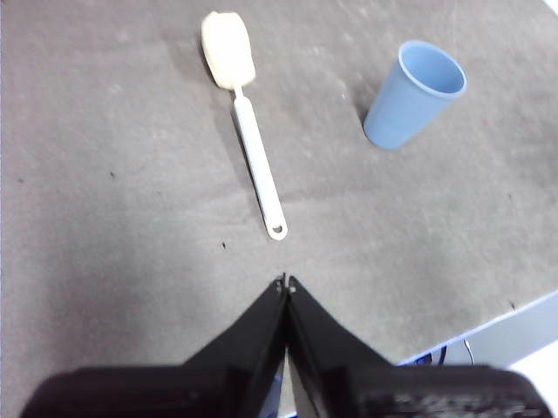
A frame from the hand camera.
<question>In the displayed image, does the handle lie down or up relative to the cup?</question>
<answer>Down.</answer>
<question>To avoid the handle, does the gripper go right or left?</question>
<answer>Right.</answer>
<question>For the handle, the stationary target, which direction must the cup be moved horizontally in the image?</question>
<answer>Left.</answer>
<question>Would 11 cm of travel straight ahead put the fingertips short of the handle?</question>
<answer>Yes.</answer>
